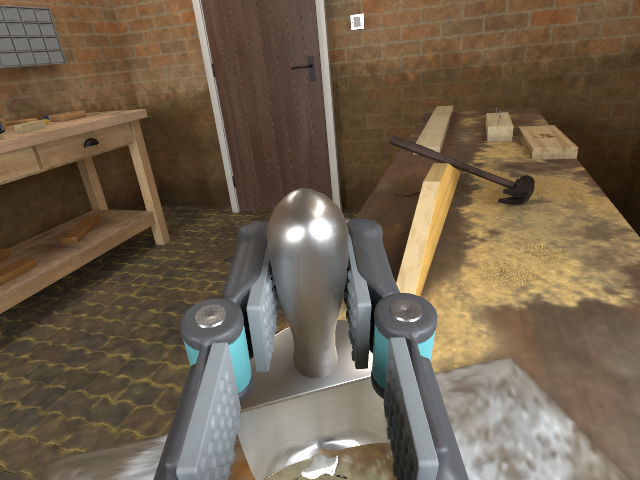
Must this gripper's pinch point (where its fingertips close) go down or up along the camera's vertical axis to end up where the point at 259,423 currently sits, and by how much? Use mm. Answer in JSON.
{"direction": "down", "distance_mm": 76}

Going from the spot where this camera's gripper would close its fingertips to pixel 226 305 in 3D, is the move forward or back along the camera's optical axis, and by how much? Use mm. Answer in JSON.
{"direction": "back", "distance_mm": 31}

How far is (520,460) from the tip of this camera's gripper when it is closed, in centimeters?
28.2

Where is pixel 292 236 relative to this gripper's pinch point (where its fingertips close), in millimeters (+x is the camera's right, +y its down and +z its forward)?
(-4, -12, -33)

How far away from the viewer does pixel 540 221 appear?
71.6 centimetres

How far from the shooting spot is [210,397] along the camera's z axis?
3.26 inches

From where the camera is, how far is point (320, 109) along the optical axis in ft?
9.209

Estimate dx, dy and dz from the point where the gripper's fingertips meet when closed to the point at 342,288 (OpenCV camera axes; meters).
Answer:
(0.010, 0.003, -0.012)

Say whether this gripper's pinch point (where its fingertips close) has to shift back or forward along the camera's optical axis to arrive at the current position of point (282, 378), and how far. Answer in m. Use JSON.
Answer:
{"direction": "forward", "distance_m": 0.030}

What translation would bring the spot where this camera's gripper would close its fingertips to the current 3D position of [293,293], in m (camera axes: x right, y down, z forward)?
(-0.004, 0.004, -0.018)

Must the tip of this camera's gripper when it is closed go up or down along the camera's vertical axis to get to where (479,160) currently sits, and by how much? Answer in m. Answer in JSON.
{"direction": "up", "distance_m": 0.219}

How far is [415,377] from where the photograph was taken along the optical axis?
0.282ft

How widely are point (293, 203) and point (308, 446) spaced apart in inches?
8.57

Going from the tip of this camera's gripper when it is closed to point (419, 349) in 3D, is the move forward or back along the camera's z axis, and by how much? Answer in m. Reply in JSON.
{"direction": "back", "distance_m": 0.037}

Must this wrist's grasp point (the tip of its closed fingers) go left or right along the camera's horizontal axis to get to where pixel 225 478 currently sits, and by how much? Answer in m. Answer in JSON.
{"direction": "left", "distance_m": 0.017}

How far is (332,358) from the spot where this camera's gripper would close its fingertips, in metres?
0.044

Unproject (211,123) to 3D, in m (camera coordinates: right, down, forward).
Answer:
(-0.829, -0.891, 3.228)

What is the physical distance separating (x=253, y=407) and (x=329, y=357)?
0.111ft

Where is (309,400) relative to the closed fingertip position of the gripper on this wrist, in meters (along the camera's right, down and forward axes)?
(-0.003, 0.076, 0.095)
